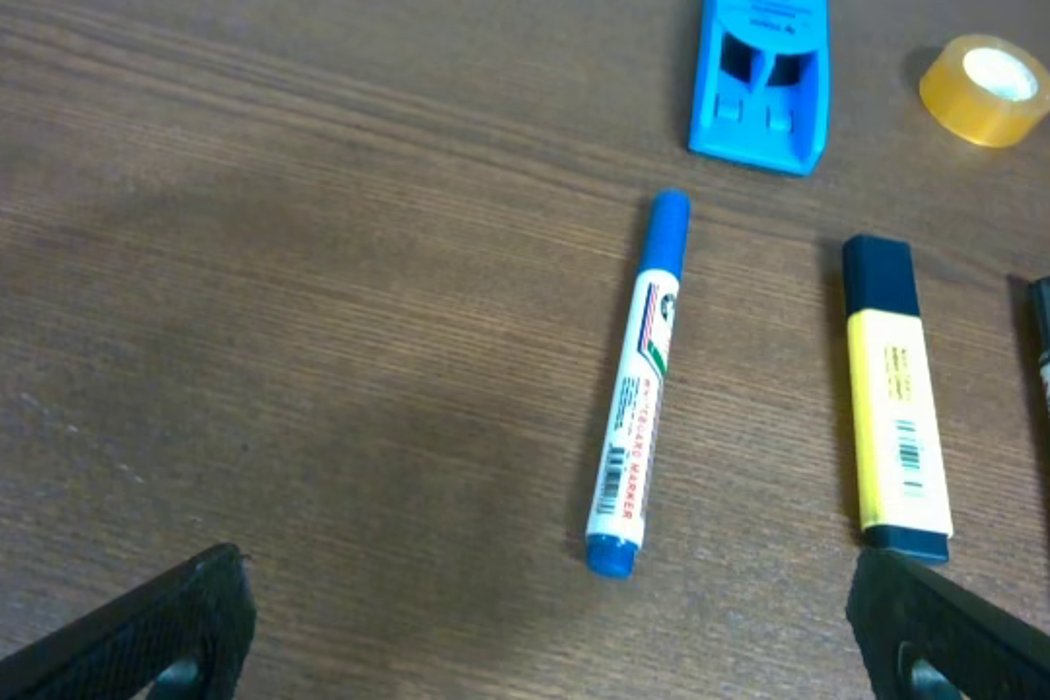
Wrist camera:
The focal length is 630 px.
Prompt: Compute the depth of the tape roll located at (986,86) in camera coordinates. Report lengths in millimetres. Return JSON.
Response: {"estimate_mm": 286}

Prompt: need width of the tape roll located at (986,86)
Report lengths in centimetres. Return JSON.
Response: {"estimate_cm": 5.4}

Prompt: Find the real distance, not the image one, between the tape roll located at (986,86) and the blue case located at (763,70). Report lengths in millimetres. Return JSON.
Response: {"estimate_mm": 110}

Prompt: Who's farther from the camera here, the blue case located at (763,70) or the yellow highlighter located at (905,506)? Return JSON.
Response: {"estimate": "blue case"}

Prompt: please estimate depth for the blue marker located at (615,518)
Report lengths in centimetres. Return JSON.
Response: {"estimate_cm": 17.4}

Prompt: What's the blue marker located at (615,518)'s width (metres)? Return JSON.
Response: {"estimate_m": 0.014}

